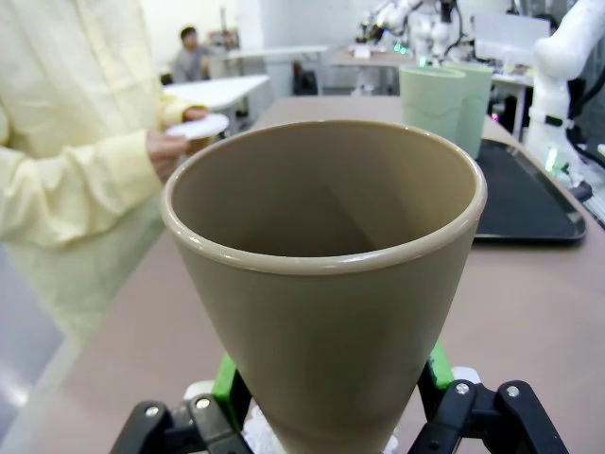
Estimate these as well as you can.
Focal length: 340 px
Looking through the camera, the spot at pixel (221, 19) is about 3716 millimeters away.
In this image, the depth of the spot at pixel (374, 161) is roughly 120 millimeters.
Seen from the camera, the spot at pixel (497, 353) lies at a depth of 232 millimeters.
